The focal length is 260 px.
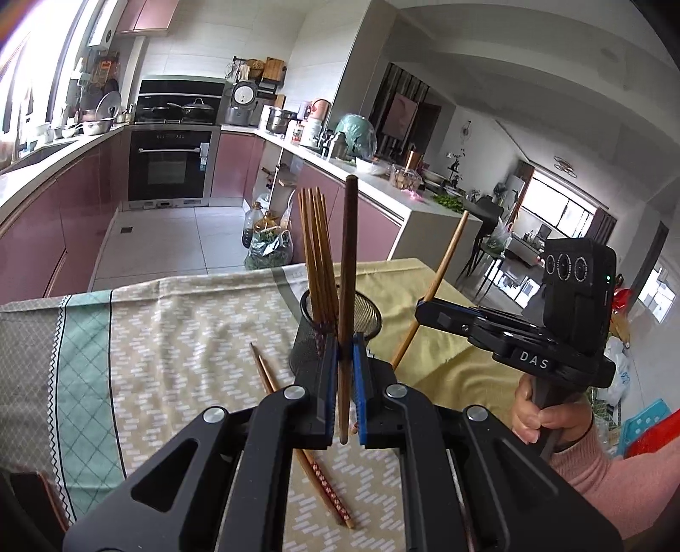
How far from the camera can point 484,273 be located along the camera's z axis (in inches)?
135.69

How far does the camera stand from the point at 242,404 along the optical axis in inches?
9.43

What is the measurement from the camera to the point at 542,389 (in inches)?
5.96

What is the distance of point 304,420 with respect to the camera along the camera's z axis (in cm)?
7.2

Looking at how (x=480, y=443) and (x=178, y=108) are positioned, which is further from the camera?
(x=178, y=108)

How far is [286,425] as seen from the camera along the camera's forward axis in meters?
0.07

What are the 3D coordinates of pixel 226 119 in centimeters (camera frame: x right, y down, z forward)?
(-109.4, -145.6, 197.1)

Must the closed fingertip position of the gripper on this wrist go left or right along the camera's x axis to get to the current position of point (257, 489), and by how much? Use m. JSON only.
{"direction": "left", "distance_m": 0.019}

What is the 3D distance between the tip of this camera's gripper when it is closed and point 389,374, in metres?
0.04

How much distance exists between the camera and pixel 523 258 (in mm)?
3923

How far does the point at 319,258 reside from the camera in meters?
0.28

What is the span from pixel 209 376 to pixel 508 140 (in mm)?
7155

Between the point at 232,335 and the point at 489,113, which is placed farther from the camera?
the point at 489,113

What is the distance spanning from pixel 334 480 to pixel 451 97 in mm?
5067

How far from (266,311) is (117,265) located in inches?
61.97

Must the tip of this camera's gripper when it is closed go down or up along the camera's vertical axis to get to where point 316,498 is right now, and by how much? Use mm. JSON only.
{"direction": "down", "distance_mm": 174}

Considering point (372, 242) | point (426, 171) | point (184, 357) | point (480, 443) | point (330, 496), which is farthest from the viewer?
point (426, 171)

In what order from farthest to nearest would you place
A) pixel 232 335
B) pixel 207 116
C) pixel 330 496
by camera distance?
pixel 207 116 > pixel 232 335 > pixel 330 496

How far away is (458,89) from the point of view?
119.90 inches

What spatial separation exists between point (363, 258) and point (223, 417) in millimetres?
1000

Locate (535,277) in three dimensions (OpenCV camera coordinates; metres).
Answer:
(3.496, 0.049, 3.809)

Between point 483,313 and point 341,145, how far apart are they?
1.43m

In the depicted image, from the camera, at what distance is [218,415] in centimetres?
6.5

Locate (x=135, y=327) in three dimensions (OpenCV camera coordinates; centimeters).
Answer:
(-26.8, 6.8, 25.5)

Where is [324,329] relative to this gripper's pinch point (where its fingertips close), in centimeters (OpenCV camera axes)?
(-1.7, 1.7, 11.3)

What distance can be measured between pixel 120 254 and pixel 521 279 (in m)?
5.24
